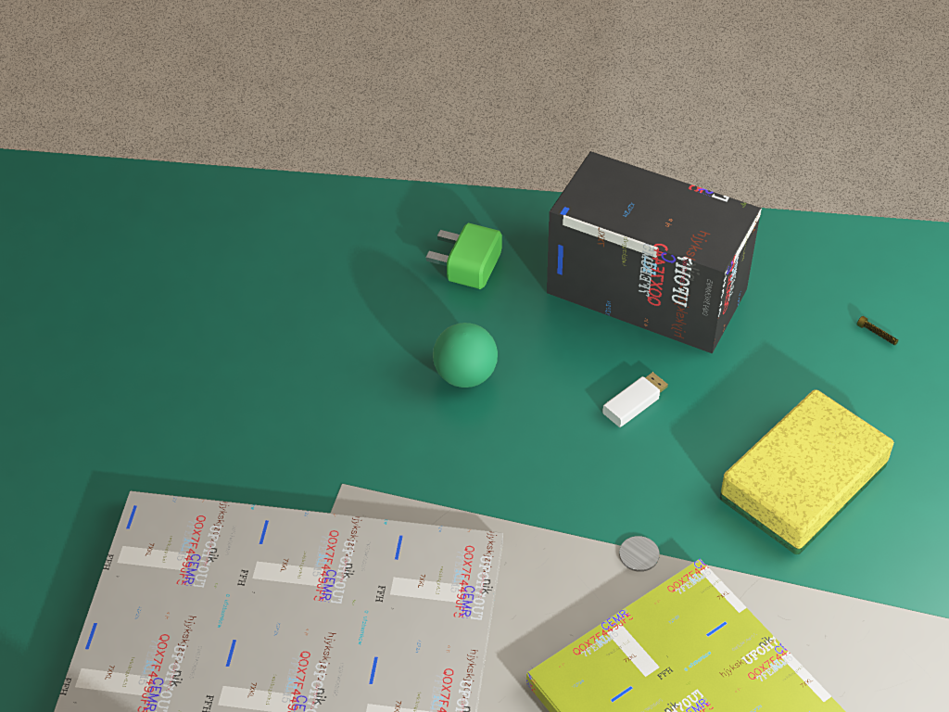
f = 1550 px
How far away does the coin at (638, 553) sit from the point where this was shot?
94.6 centimetres
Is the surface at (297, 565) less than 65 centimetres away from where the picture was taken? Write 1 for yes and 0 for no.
0
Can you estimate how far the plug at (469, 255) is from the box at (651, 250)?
13.9 centimetres
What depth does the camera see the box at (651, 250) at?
100.5 centimetres
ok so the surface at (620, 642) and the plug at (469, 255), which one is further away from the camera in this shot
the plug at (469, 255)
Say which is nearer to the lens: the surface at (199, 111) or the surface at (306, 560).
the surface at (306, 560)
